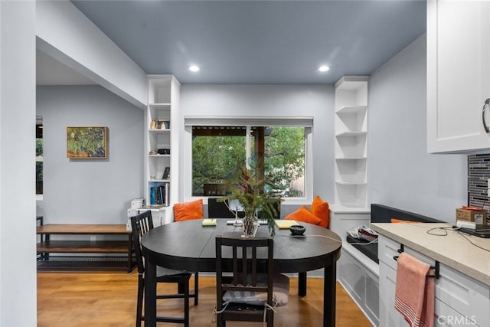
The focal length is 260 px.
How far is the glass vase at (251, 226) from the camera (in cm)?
197.9
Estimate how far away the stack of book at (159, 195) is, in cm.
358.8
